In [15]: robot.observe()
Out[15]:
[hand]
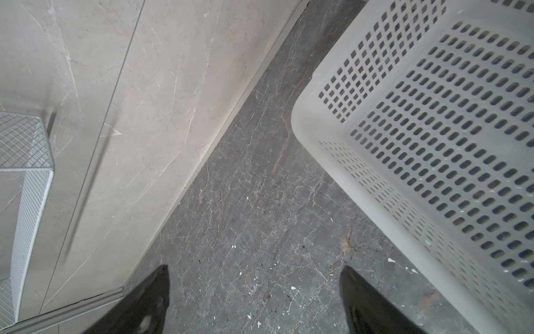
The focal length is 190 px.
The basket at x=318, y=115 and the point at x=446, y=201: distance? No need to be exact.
Looks like 7 inches.
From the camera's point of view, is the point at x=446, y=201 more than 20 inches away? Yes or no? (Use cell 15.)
No.
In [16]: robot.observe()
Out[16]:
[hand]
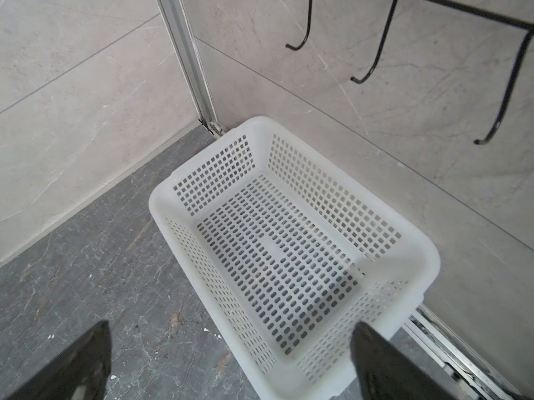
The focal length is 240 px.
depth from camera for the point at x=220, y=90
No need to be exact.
Somewhere near 20 inches.
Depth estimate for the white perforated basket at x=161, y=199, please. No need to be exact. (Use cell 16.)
Its depth is about 15 inches.
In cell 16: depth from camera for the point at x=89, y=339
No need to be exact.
Estimated at 3 inches.
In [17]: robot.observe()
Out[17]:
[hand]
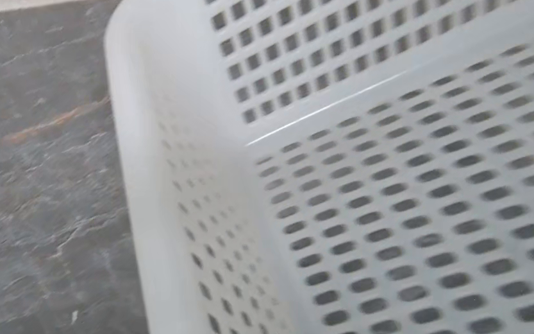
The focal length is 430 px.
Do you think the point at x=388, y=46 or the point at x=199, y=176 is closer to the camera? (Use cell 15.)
The point at x=388, y=46.
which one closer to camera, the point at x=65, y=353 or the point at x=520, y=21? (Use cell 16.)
The point at x=65, y=353 is nearer.
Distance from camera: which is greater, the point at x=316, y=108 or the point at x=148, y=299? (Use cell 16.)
the point at x=148, y=299
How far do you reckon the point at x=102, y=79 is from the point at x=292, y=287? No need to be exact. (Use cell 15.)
Somewhere around 18 inches.
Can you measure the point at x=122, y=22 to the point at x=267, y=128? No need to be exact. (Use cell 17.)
About 4 inches apart.
